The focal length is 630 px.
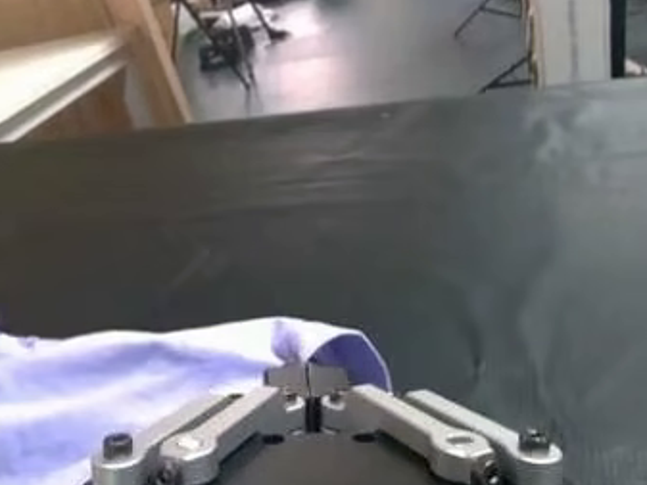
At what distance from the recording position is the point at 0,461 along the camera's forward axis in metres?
0.266

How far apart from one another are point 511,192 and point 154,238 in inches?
9.99

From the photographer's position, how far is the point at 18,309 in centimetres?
42.4

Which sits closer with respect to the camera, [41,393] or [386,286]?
[41,393]

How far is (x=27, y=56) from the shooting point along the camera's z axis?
1282mm

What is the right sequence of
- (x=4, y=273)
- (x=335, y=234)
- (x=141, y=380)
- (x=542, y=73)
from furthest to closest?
(x=542, y=73) > (x=4, y=273) > (x=335, y=234) > (x=141, y=380)

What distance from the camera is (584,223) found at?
0.373m

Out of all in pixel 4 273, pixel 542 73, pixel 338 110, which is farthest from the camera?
pixel 542 73

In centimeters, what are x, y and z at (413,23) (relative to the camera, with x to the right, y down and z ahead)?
(49.1, -120.9, 350.7)

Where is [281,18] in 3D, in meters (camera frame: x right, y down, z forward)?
(-0.301, -1.567, 4.362)

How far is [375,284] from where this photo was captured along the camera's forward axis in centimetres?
36.4

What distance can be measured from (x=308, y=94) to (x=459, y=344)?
2.757 metres

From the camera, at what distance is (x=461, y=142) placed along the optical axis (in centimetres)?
48.9

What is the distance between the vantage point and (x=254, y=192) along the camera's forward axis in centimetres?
49.2

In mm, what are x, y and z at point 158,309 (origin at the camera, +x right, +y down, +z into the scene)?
(-103, 42, 388)

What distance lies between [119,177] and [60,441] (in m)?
0.348

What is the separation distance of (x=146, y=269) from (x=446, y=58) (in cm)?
274.8

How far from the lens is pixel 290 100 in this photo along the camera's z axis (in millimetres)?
2969

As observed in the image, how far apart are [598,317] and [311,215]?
20.1 cm

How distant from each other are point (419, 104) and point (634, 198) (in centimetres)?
22.9

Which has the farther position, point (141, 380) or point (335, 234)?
point (335, 234)

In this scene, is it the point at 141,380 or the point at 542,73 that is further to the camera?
the point at 542,73

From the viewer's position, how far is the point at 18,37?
1.565m
